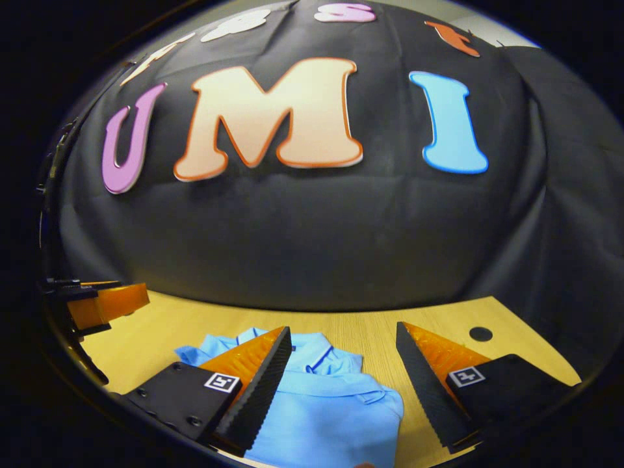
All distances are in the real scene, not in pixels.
* **distance from the point at (246, 183) to the point at (171, 246):** 246mm
* **viewer distance to the point at (490, 306):** 334mm
* **more distant of the point at (415, 108) / the point at (171, 246):** the point at (171, 246)
* **the point at (246, 183) z distance from camera:** 348mm
* **Distance (the point at (401, 259), the point at (490, 306)):** 291mm
* **Euclidean the point at (382, 233)–the point at (514, 260):** 474mm
* **the point at (401, 259) camera depth:** 380mm
* **the point at (382, 233) camera range:** 367mm
